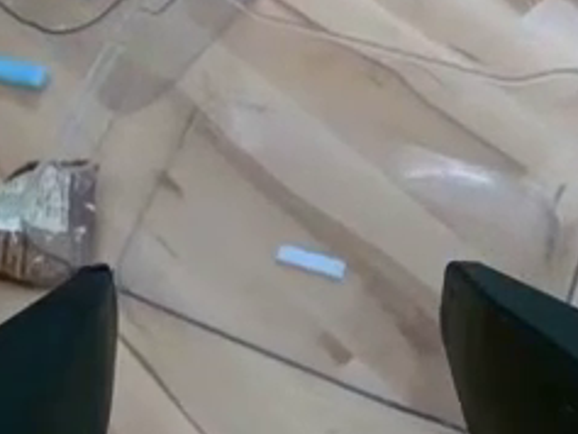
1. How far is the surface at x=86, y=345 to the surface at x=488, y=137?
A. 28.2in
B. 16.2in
B.
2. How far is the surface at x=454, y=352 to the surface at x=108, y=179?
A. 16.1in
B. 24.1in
A.
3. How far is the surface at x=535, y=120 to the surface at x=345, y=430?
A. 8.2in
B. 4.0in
A.
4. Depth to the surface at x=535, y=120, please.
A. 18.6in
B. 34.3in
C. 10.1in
A.
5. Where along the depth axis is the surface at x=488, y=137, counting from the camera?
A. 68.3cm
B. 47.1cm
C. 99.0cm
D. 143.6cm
B.
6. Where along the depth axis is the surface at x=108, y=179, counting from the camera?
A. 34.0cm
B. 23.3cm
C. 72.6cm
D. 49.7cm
D.
